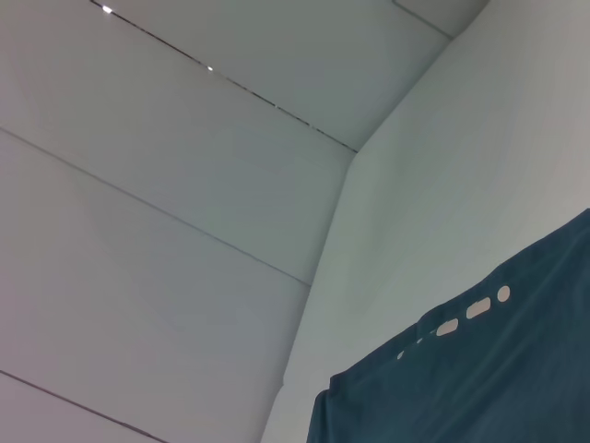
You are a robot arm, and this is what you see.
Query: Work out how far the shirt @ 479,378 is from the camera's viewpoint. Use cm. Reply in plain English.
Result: The shirt @ 479,378 sits about 46.1 centimetres away.
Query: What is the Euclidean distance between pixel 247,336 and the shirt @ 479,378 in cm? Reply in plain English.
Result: roughly 64.6 centimetres
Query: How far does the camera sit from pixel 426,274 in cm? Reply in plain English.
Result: It's about 66.1 centimetres away.
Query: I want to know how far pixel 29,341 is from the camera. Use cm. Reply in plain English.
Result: About 91.1 centimetres.
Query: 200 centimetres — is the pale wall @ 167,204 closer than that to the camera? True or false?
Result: true
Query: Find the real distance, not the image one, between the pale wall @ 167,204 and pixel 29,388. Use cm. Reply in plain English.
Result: It's about 41.1 centimetres.
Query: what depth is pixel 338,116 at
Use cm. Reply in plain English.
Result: It's about 129.0 centimetres away.
